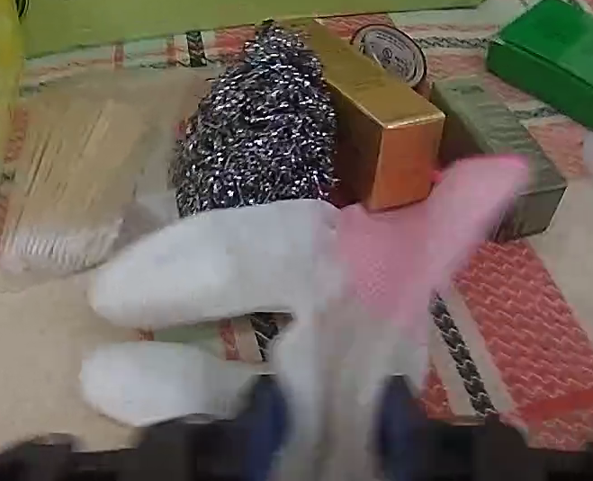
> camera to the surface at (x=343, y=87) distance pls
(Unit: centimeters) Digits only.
20.5
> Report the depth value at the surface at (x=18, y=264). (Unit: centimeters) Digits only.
19.5
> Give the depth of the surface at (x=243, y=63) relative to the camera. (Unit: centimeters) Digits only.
19.9
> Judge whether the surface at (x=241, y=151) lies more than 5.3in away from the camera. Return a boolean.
True
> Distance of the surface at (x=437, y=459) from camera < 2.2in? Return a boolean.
False
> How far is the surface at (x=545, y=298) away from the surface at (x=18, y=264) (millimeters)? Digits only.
165
